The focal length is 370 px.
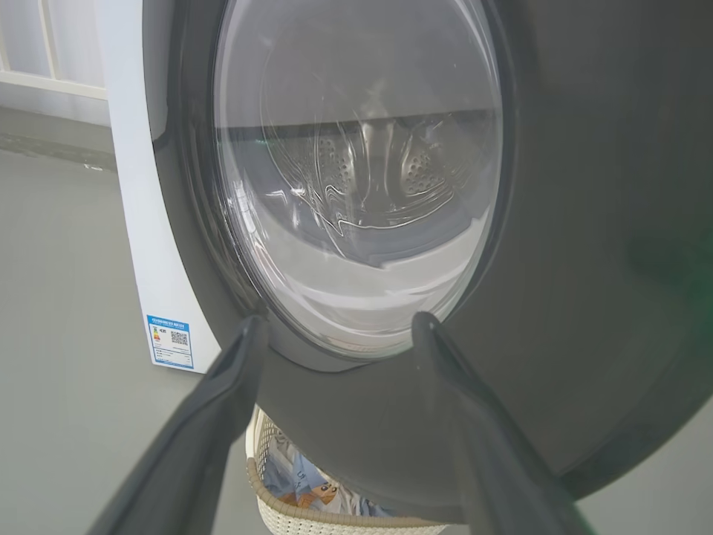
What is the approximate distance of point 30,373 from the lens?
22.31 inches

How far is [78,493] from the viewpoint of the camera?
17.79 inches

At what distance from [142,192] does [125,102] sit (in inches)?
4.02

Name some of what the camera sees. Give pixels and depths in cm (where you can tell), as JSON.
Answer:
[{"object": "door", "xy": [618, 223]}, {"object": "drum", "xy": [379, 171]}, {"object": "basket", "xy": [290, 517], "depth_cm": 36.7}]

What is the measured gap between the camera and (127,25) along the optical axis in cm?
34.2

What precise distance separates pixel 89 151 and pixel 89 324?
0.685 m

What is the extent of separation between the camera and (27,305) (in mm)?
674

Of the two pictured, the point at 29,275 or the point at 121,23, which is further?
the point at 29,275

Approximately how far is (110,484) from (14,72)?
3.986ft

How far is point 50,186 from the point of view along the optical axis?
3.416 ft

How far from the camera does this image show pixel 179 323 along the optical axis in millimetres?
544

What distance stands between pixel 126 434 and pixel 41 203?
2.658ft

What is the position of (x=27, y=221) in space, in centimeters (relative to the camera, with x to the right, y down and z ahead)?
(-83.8, -11.6, 88.7)

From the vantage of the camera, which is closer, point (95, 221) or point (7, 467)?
point (7, 467)

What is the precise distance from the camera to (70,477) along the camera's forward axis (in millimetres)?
465

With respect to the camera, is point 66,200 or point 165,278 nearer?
point 165,278

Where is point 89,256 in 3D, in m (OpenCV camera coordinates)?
(-0.621, -0.024, 0.825)

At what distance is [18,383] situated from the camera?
549 mm
